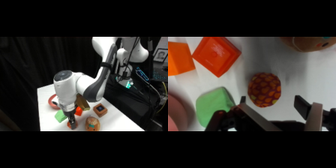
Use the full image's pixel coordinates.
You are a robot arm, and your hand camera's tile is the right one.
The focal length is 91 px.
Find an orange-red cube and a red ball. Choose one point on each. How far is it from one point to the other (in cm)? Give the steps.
Orange-red cube: at (217, 54), depth: about 14.4 cm
Red ball: at (265, 89), depth: about 15.7 cm
Difference in the image plane: about 9.7 cm
Depth difference = 15.7 - 14.4 = 1.3 cm
Straight-line distance = sqrt(difference in the image plane^2 + depth difference^2) = sqrt(9.7^2 + 1.3^2) = 9.8 cm
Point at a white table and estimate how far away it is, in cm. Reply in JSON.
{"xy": [292, 67], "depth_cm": 19.7}
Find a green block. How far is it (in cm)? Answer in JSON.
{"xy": [213, 105], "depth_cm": 19.6}
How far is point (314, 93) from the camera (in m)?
0.214
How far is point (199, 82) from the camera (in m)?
0.214
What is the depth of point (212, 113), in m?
0.195
